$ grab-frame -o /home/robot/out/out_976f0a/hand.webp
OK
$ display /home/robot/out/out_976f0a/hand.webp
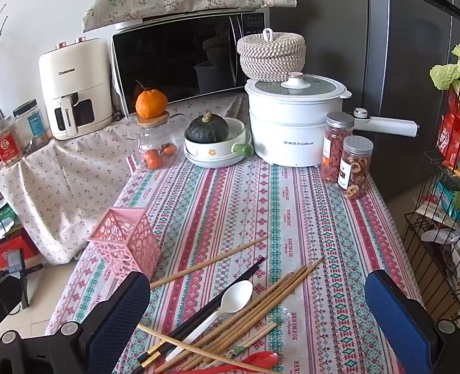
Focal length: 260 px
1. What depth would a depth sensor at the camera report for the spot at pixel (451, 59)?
60.1 cm
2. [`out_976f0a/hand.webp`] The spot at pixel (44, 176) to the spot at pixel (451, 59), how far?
148.1 cm
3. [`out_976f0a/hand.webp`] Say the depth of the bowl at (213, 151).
57.8 cm
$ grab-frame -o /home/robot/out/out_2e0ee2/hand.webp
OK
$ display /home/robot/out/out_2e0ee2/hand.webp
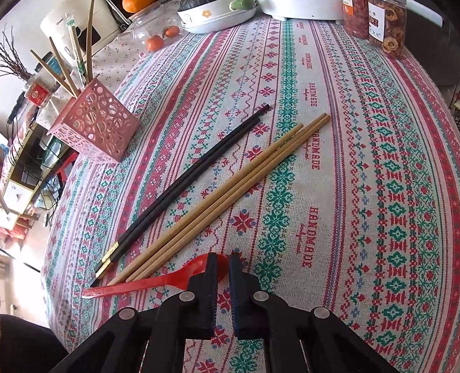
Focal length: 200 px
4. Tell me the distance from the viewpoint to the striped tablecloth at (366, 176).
12.1 cm
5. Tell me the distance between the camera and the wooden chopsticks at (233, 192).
14.7 cm
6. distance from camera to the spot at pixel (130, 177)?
20.3 cm
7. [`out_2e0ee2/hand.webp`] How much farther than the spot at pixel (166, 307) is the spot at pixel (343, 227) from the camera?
4.8 cm
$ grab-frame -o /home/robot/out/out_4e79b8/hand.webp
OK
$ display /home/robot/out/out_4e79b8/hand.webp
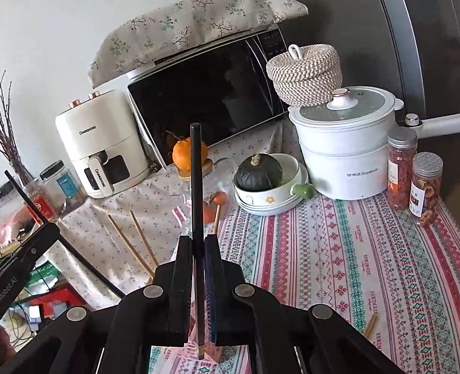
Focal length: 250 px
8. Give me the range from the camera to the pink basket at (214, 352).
29.1 cm
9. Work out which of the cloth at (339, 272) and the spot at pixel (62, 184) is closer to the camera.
the cloth at (339, 272)
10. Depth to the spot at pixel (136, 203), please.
70.6 cm
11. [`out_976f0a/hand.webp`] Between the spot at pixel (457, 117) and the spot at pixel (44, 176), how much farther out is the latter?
35.4 cm
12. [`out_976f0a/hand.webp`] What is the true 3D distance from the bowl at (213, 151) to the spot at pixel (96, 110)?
42.2 cm
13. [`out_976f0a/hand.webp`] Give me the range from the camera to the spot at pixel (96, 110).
69.2 cm
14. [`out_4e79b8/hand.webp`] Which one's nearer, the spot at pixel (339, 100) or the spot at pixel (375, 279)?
the spot at pixel (375, 279)
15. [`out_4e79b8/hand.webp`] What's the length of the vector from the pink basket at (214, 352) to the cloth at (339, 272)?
22.5 cm
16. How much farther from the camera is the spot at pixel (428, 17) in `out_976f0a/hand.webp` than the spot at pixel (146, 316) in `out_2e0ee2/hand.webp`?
40.9 cm
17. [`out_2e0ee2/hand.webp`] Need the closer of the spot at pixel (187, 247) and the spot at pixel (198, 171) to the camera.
the spot at pixel (187, 247)
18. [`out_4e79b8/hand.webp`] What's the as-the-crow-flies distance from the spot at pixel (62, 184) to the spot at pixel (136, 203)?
25.1 cm
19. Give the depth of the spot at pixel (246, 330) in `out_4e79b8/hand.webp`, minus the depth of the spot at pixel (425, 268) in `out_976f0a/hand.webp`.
-39.4 cm
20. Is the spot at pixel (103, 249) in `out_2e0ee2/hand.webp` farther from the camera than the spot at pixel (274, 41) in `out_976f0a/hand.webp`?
no
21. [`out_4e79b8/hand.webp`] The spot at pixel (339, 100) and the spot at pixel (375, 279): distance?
33.2 cm
